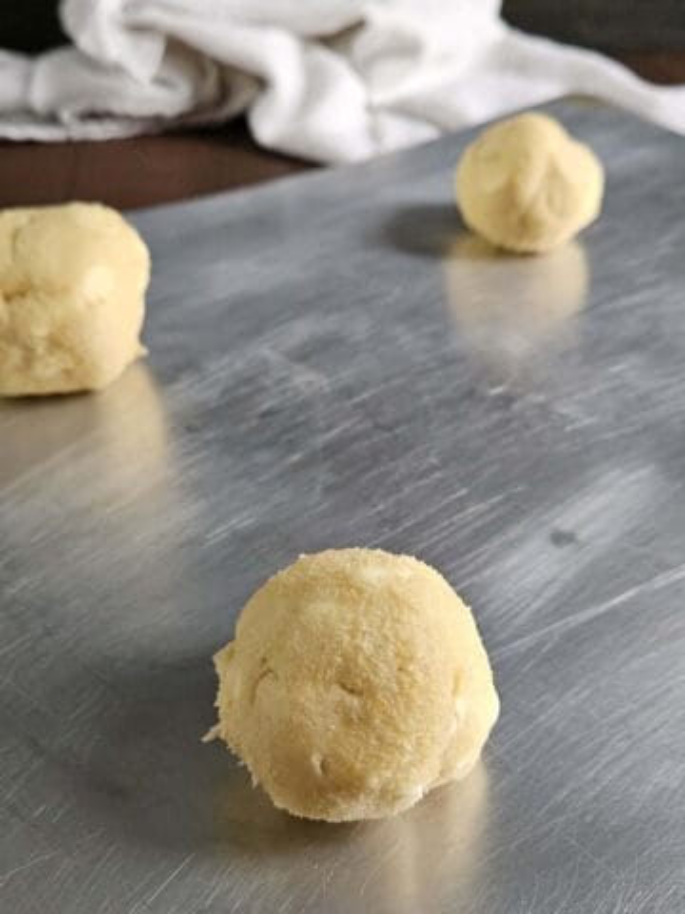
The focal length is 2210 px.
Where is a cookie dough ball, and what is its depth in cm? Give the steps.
Location: (354, 686)
Edges: (210, 735), (476, 633)
Size in the image = sqrt((476 - 210)**2 + (735 - 633)**2) = 285 px
Physical size ~ 3.8 cm
Depth = focal length * physical size / size in the image = 2210 * 3.8 / 285 = 29.5 cm
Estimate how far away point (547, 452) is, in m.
0.360
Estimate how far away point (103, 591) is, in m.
0.334
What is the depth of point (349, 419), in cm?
37.1
